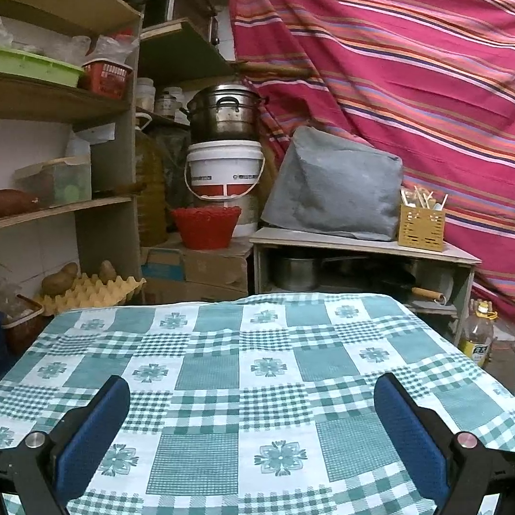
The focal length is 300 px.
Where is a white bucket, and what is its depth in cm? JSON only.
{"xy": [227, 168], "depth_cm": 102.2}
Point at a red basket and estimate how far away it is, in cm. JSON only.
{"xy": [205, 227], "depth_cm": 90.5}
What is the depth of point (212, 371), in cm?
38.8
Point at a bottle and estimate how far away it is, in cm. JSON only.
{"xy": [477, 338], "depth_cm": 99.3}
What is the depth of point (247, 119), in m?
0.986
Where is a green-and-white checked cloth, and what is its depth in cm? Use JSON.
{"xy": [251, 485], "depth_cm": 22.0}
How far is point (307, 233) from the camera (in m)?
1.026
